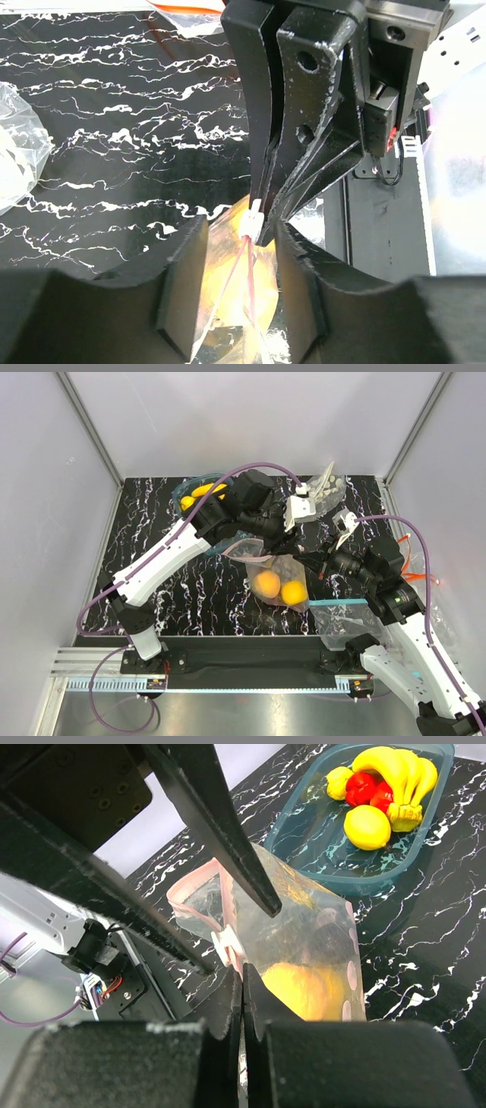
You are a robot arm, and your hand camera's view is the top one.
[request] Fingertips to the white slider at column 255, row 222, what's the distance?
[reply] About 1.1 cm straight-line.
